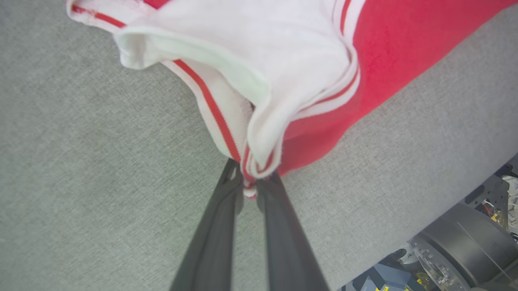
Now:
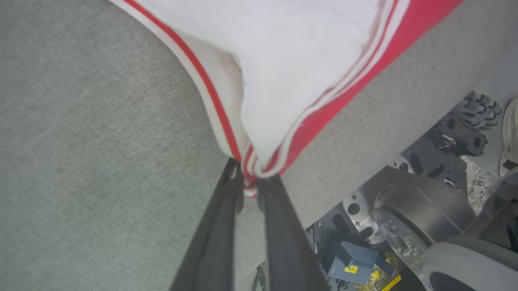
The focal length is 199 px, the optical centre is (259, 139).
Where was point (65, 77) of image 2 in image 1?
[125, 183]
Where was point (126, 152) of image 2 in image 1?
[185, 241]
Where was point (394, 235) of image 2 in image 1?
[430, 262]
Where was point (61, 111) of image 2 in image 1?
[124, 212]
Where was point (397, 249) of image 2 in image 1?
[430, 273]
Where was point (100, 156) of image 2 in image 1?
[162, 246]
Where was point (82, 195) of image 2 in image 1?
[148, 277]
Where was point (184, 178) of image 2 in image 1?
[238, 258]
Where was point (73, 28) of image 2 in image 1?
[126, 138]
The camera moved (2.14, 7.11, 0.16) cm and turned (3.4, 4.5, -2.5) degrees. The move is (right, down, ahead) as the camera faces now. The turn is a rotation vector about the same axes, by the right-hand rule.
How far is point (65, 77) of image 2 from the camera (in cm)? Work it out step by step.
Same point in image 1: (125, 183)
Lens distortion: too large to triangulate
Depth by eye ≈ 11.8 cm
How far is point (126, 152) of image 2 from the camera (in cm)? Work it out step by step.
Same point in image 1: (185, 241)
Lens distortion: small
With the camera's turn undone = (185, 241) rotated by (-3.4, -4.5, 2.5) degrees = (159, 256)
Shift in y = 256 − 152 = 104 px
Pixels from centre = 256 − 139 = 117 px
Depth = (focal length × move down − pixels from centre × move ahead) / shift = (199 × 7.11 − 117 × 0.16) / 104 = (1414.89 − 18.72) / 104 = 1396.17 / 104 = 13.4 cm
